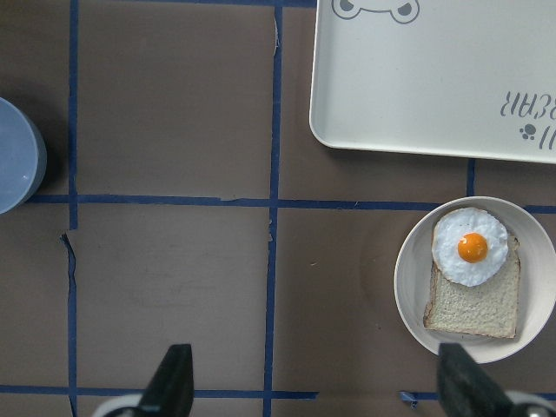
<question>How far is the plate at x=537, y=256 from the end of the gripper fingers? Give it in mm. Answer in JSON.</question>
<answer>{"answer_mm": 432}</answer>
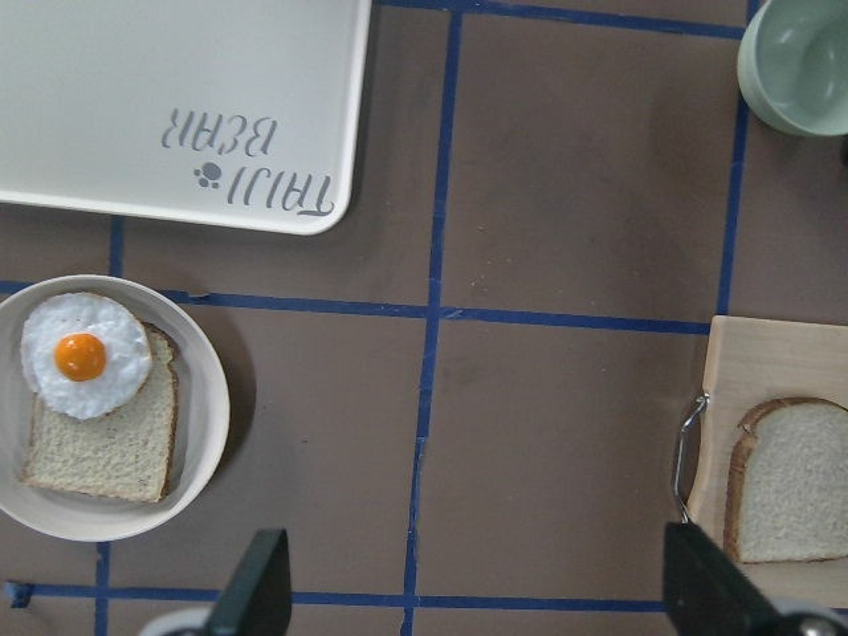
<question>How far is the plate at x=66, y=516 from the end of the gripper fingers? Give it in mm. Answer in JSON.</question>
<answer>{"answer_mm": 420}</answer>
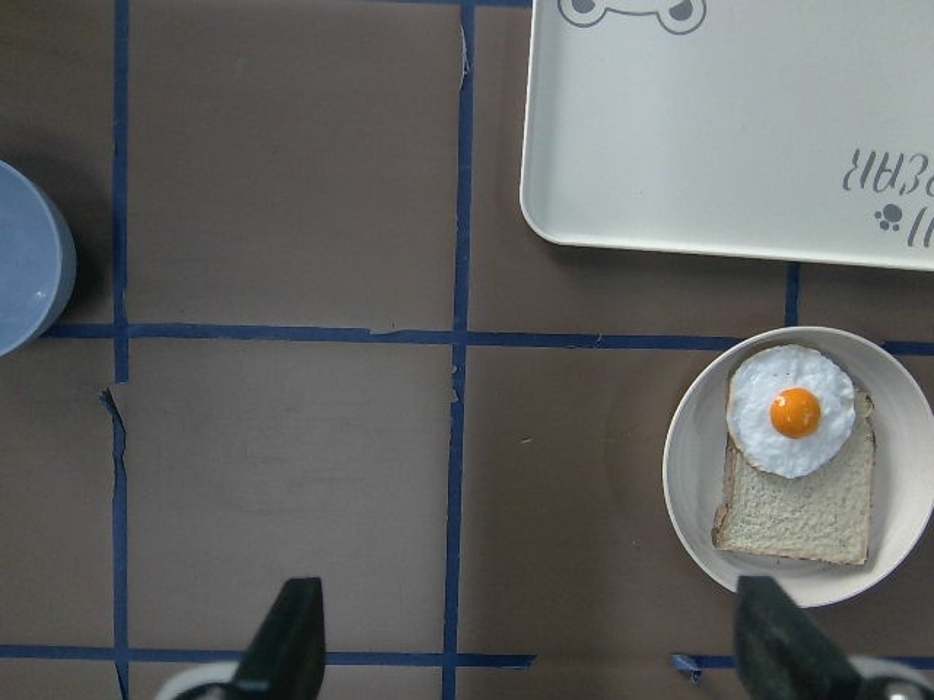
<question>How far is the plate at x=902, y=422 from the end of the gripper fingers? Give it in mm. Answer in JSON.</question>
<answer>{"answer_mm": 430}</answer>
